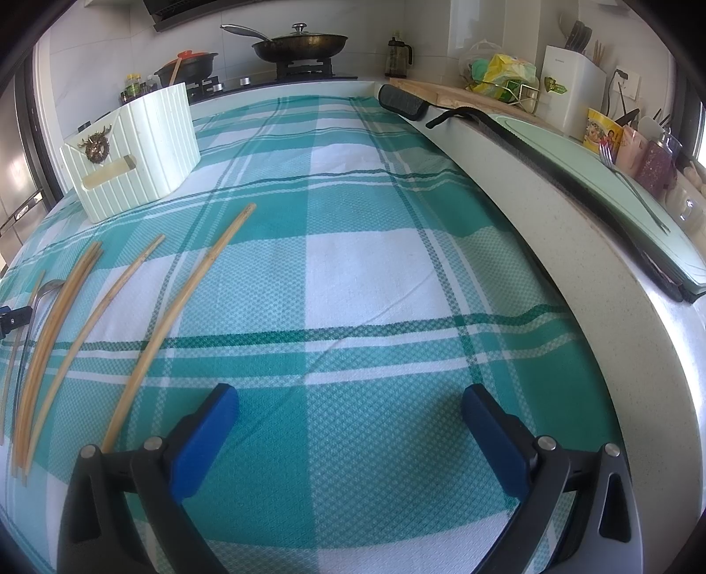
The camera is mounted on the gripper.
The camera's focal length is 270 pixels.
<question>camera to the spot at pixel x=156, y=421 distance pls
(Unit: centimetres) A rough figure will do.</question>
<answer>The photo places the spot at pixel x=156, y=421 at a depth of 10 centimeters.</answer>
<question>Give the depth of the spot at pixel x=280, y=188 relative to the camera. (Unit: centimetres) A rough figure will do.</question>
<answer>The estimated depth of the spot at pixel x=280, y=188 from the camera is 22 centimeters.</answer>
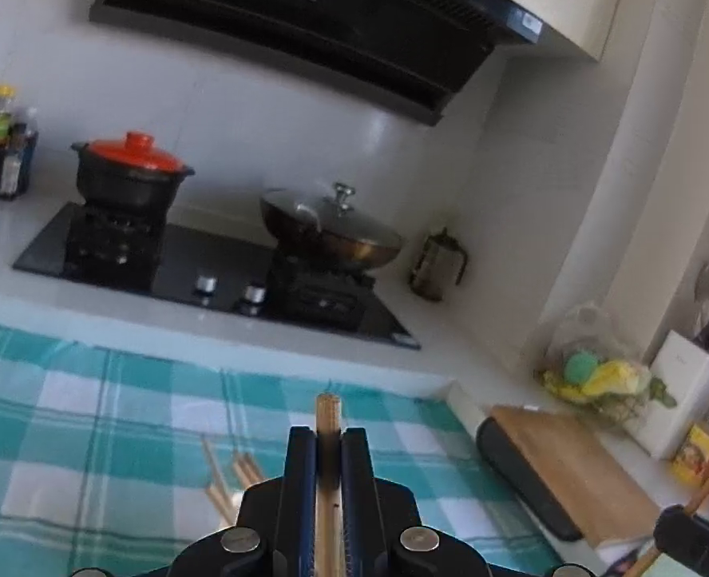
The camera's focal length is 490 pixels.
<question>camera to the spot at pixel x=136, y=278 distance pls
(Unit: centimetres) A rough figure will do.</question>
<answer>The photo places the spot at pixel x=136, y=278 at a depth of 78 centimeters.</answer>
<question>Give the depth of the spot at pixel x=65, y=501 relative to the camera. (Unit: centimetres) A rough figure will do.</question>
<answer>The estimated depth of the spot at pixel x=65, y=501 from the camera is 39 centimeters.</answer>
